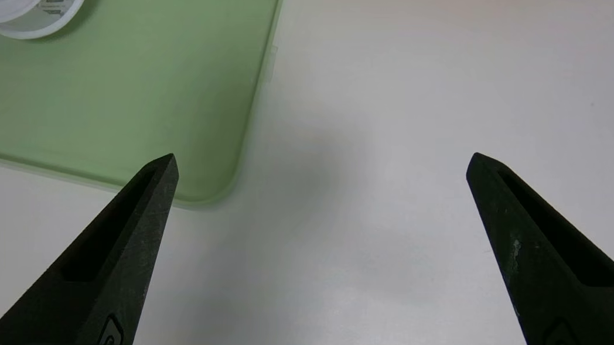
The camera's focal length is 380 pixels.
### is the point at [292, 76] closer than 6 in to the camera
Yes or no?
No.

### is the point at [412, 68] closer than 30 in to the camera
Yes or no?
Yes.

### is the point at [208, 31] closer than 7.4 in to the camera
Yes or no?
No.

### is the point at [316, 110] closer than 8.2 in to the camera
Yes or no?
No.

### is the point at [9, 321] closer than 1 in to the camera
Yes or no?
No.

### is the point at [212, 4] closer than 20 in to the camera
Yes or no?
Yes.

